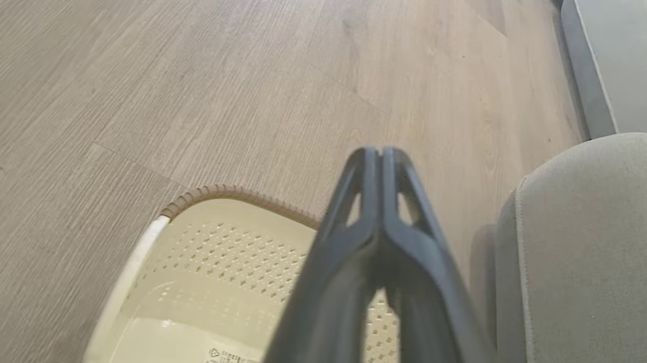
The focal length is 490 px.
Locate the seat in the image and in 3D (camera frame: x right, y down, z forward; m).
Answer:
(635, 278), at (0.343, 0.110, 0.520)

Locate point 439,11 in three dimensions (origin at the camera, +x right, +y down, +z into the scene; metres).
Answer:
(0.286, -0.426, 1.166)

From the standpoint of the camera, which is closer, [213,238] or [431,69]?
[213,238]

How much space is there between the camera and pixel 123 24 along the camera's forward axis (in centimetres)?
65.4

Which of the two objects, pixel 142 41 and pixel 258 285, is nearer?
pixel 258 285

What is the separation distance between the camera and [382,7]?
102.4cm

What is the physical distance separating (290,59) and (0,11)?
1.239 feet

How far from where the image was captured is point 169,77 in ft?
2.145

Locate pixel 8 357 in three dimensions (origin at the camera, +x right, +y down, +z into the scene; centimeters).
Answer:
(-25.3, 14.0, 45.3)

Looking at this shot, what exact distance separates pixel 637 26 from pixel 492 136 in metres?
0.668

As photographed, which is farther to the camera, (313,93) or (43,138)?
(313,93)

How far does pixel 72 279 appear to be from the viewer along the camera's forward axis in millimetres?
501

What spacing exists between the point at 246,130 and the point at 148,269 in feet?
0.818

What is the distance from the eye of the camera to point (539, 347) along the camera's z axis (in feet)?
1.934

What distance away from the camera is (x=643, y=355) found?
18.83 inches

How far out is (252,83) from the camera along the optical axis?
28.49 inches

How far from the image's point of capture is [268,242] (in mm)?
494

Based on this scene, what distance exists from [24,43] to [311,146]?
368mm
